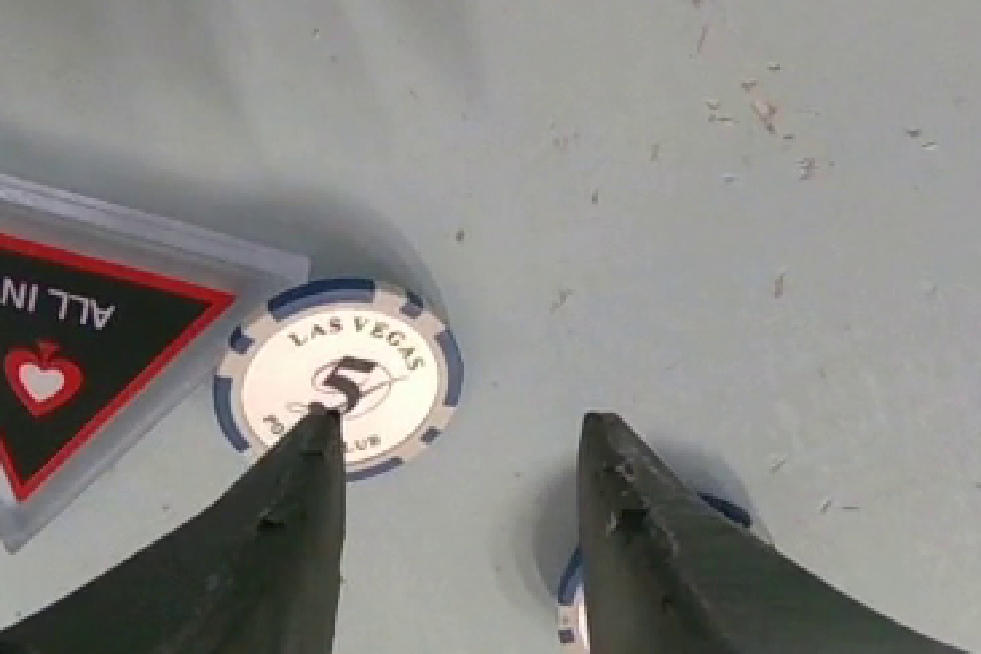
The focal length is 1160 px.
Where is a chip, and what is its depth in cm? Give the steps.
Pixel: (347, 344)
Edge pixels: (229, 347), (458, 403)
Span in pixels = sqrt((458 - 229)^2 + (403 - 347)^2) = 236 px
Physical span ≈ 3.9 cm
Depth = focal length * physical span / span in pixels = 1160 * 3.9 / 236 = 19.2 cm
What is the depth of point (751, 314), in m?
0.192
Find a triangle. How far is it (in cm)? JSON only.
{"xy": [62, 322], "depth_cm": 17.9}
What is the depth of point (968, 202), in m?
0.185
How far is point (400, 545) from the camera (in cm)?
20.7
